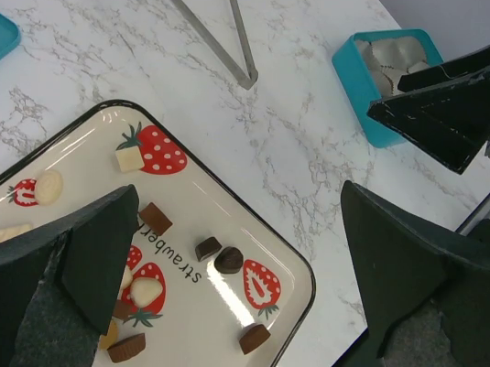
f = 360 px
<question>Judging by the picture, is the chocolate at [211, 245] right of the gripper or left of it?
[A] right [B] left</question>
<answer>[B] left</answer>
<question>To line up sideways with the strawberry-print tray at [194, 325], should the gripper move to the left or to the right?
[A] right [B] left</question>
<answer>[B] left</answer>
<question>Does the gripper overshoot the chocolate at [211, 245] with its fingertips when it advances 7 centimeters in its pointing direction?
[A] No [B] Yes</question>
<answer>[A] No</answer>
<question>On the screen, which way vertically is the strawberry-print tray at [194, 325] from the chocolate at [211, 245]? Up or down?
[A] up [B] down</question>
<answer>[B] down</answer>
